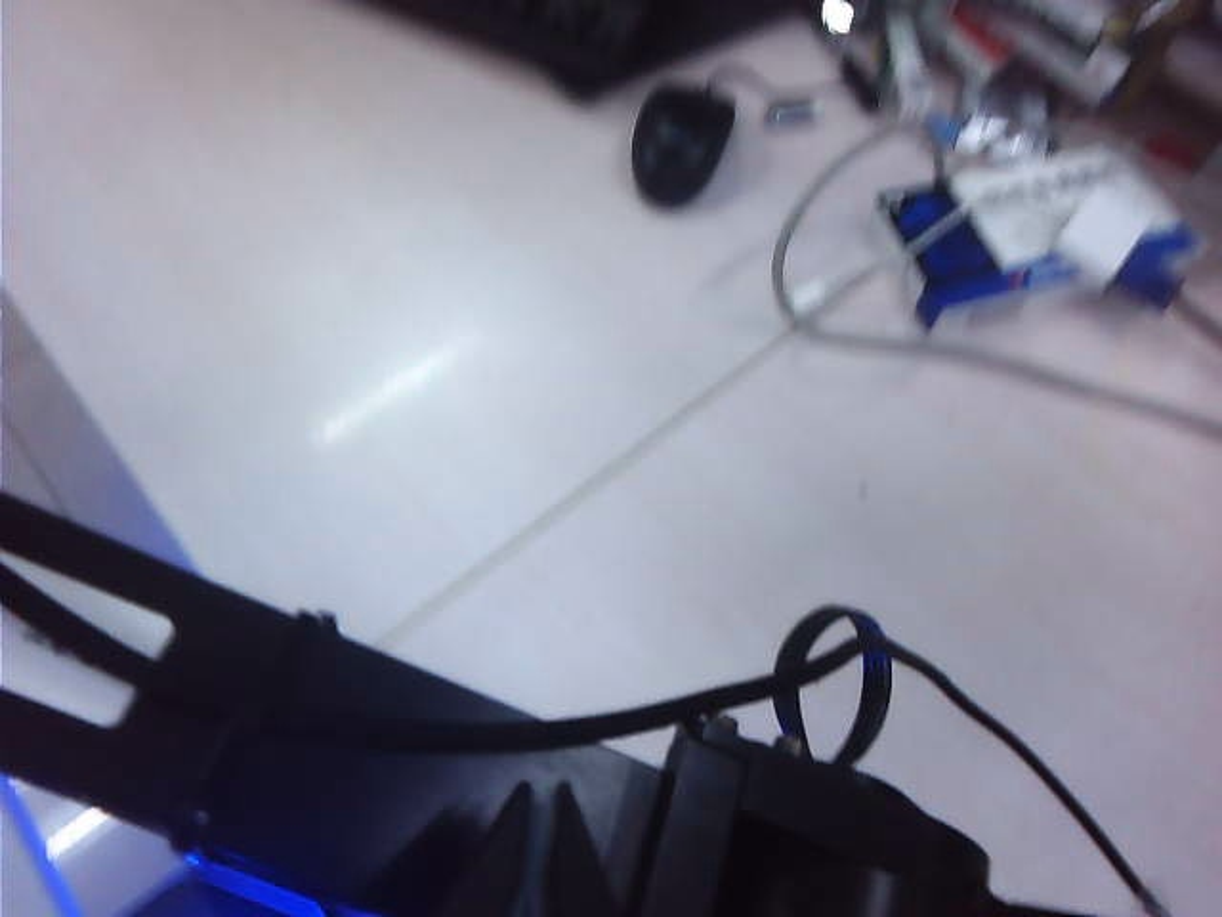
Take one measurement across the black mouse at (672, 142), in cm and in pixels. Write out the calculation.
True size ~ 6.0 cm
Opposite edges: (634, 128), (719, 160)
Size in the image = sqrt((719 - 634)**2 + (160 - 128)**2) = 91 px
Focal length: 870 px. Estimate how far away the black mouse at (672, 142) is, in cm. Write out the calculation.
Distance from the camera = focal length * true size / size in the image = 870 * 6.0 / 91 = 57.4 cm
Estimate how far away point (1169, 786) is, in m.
0.407
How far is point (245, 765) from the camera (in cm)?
12.8
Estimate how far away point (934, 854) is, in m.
0.167
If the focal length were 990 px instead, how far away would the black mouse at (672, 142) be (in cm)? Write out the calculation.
Distance from the camera = focal length * true size / size in the image = 990 * 6.0 / 91 = 65.3 cm
